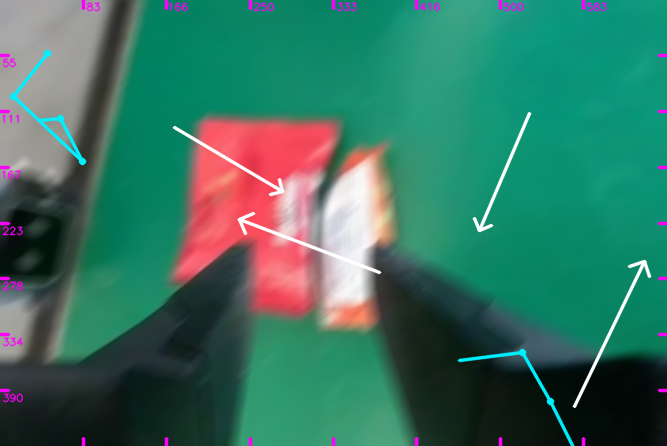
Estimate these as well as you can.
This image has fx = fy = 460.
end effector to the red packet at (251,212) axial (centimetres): 10.7
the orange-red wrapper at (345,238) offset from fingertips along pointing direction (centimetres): 8.4
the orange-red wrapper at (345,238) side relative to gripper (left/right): right
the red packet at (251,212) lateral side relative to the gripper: left
